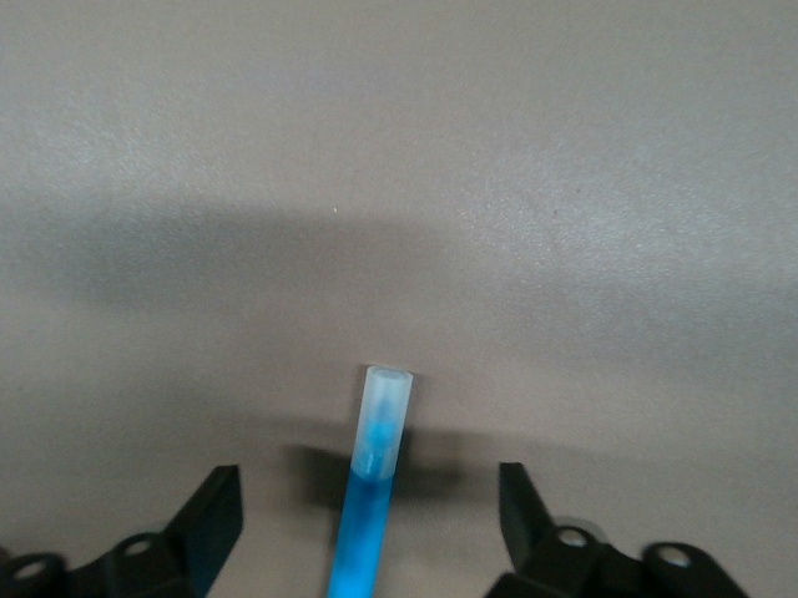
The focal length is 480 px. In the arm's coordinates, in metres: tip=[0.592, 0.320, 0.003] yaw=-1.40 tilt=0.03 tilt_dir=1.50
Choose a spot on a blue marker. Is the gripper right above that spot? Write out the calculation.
Blue marker: pixel (372, 487)
Going straight down, the gripper lands at: (370, 476)
Gap right in the picture ≈ 0.001 m
Gap up in the picture ≈ -0.001 m
Picture right, in the arm's axes = (cos(yaw), sin(yaw)) = (cos(-1.40), sin(-1.40)) = (0.170, -0.985)
Picture up, in the arm's axes = (-sin(yaw), cos(yaw)) = (0.985, 0.170)
Move = gap right × picture right + gap up × picture up = 0.001 × (0.170, -0.985) + (-0.001) × (0.985, 0.170) = (-0.001, -0.001) m
Goal = tip + move = (0.592, 0.320) + (-0.001, -0.001) = (0.591, 0.319) m
Length of the move = √((-0.001)² + (-0.001)²) = 0.001 m
Lined up (within 0.02 m)? 0.001 < 0.02, so yes
